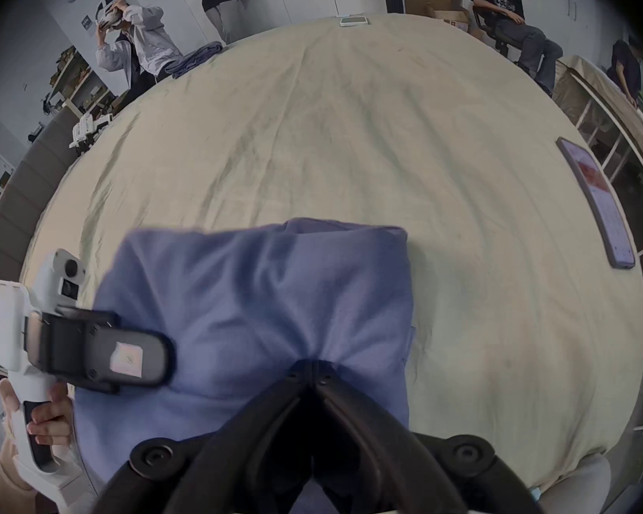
distance camera point (352, 124)
(in cm) Tell me briefly.
Answer: Maybe 18.3 cm.
Depth to point (449, 118), please. (in cm) Tell me briefly.
Answer: Estimated at 17.0 cm.
Point (435, 225) to point (136, 308), how far, in cm? Tell me briefly.
Answer: It comes to 24.0 cm.
Distance from point (352, 124) to point (149, 194), in cm? Tell me briefly.
Answer: It's about 24.0 cm.
Under 9 cm from the camera, point (136, 308)?
Answer: no
Determine whether point (312, 242) or point (149, 194) is closer to the camera. Tell me briefly.
Answer: Point (312, 242) is closest.
Distance of point (336, 308) from the lens, in cm? Tell me briefly.
Answer: Maybe 11.6 cm.
